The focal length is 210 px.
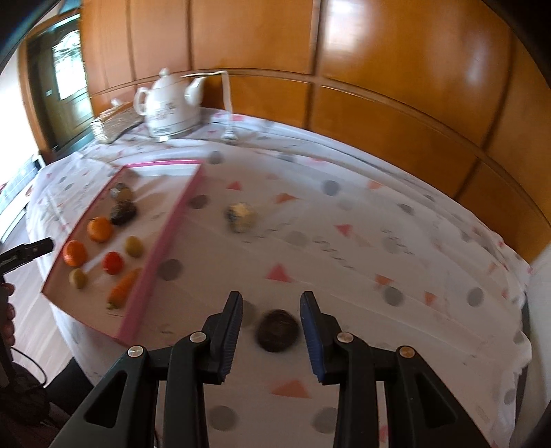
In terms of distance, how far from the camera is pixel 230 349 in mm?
77

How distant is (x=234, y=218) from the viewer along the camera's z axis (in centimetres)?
27.1

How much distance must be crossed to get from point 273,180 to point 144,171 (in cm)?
26.1

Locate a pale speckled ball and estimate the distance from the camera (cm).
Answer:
(240,216), 26.7 cm

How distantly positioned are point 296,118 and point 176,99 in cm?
30.5

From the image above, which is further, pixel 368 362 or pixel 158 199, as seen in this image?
pixel 158 199

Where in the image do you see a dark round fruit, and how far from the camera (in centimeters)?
(277, 331), 18.6 centimeters

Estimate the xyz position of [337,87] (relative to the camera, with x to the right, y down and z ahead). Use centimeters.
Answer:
(14.0, -32.4, 34.6)

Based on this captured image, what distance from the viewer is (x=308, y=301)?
0.10 meters

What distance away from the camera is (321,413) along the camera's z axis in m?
0.15

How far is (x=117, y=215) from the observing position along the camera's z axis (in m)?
0.26

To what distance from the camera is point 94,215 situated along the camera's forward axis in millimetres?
281

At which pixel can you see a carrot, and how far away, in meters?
(124, 284), 0.206 meters

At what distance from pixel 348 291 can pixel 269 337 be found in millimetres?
116

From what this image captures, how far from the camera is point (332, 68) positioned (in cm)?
31.5

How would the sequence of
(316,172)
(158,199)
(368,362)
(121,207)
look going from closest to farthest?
1. (368,362)
2. (121,207)
3. (158,199)
4. (316,172)

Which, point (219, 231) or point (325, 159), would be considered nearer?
point (219, 231)

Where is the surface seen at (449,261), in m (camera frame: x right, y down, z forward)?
(0.287, 0.035, 0.250)

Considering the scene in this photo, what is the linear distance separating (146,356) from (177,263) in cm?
19.9

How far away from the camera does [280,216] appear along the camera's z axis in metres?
0.31

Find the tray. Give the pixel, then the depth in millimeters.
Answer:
(172,224), 262 millimeters
